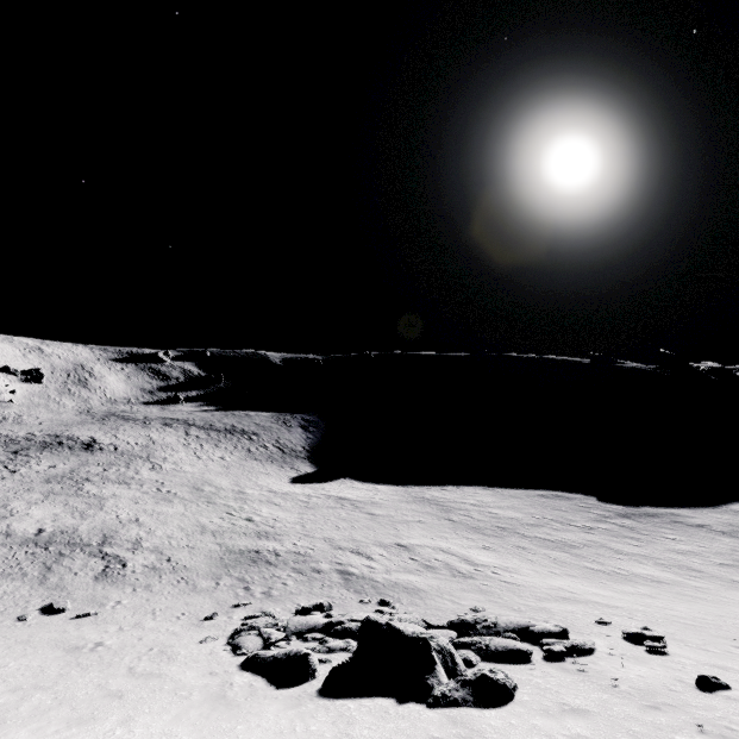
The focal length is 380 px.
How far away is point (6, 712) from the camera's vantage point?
7.45 meters

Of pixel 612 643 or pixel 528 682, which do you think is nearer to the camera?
pixel 528 682

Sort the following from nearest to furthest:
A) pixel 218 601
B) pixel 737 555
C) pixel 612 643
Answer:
pixel 612 643 < pixel 218 601 < pixel 737 555

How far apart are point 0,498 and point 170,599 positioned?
23.3 metres

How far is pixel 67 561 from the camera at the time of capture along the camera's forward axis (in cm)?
1910

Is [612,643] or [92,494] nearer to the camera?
[612,643]

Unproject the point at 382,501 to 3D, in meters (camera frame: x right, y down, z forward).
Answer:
(1.31, 13.67, 38.80)

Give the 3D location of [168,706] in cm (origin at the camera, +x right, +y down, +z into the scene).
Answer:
(-407, 685, 762)

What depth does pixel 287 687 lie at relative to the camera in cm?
850

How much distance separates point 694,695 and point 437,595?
10.9 meters

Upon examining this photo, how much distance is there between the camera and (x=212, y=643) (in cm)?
1133

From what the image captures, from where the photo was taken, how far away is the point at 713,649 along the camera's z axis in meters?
10.4

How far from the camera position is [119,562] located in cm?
1941

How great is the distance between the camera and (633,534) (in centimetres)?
3102

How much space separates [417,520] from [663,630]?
19955 millimetres

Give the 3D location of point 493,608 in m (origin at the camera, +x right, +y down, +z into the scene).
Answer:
(4.94, 9.64, 15.22)

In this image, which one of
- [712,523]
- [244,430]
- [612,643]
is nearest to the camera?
[612,643]

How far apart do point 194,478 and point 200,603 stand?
27.7 metres

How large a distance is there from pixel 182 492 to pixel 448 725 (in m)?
33.7

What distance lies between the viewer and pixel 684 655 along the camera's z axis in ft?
32.0

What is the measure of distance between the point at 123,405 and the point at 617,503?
85.9 metres

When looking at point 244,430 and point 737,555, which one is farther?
point 244,430

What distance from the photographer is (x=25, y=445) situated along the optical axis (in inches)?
1750
